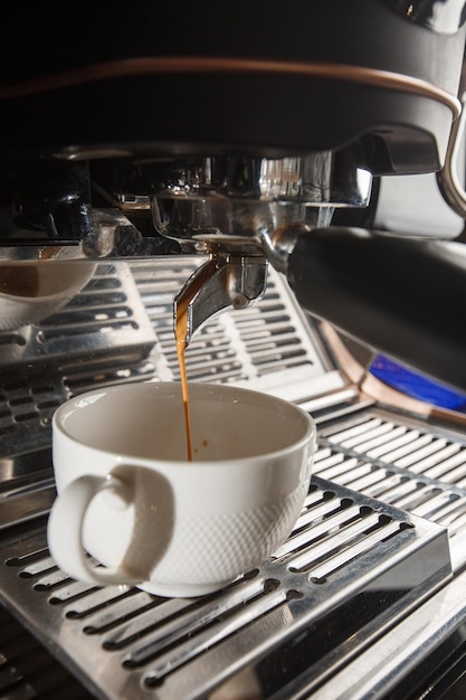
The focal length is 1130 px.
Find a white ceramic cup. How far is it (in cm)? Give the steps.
Position in the image: (176, 492)
Edges: (53, 508), (312, 459)
Apparent size = sqrt((312 - 53)^2 + (508 - 459)^2) = 264 px
True size ≈ 9.2 cm
Depth = focal length * true size / apparent size = 1130 * 9.2 / 264 = 39.4 cm
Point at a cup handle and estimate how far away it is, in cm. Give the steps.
Position in the image: (74, 529)
Edges: (84, 475), (86, 583)
Apparent size = sqrt((86 - 84)^2 + (583 - 475)^2) = 108 px
True size ≈ 3.6 cm
Depth = focal length * true size / apparent size = 1130 * 3.6 / 108 = 37.7 cm
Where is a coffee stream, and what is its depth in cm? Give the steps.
Position in the image: (181, 339)
Edges: (188, 460), (206, 263)
Apparent size = sqrt((206 - 188)^2 + (460 - 263)^2) = 198 px
True size ≈ 7.8 cm
Depth = focal length * true size / apparent size = 1130 * 7.8 / 198 = 44.5 cm
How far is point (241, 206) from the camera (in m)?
0.393
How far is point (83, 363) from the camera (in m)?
0.531
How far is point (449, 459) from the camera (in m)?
0.589
